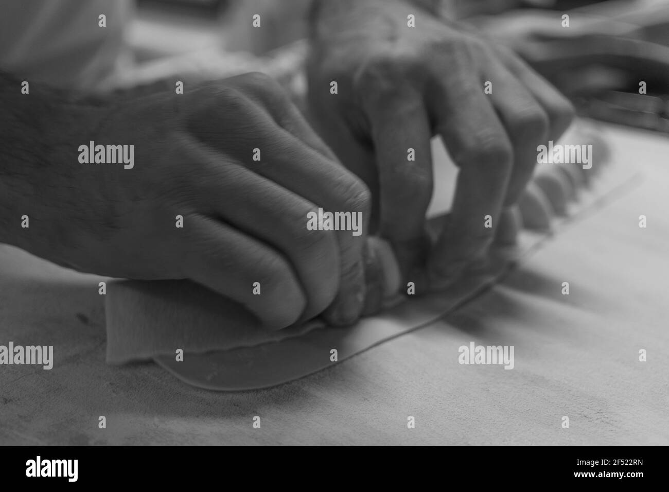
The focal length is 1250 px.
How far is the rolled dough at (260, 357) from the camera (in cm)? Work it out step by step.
Opposite edges: (105, 354), (638, 173)
True size ≈ 21.9 cm
Size in the image = √((638 - 105)² + (354 - 173)²) = 563 px
Distance = focal length · true size / size in the image = 1250 · 21.9 / 563 = 48.6 cm
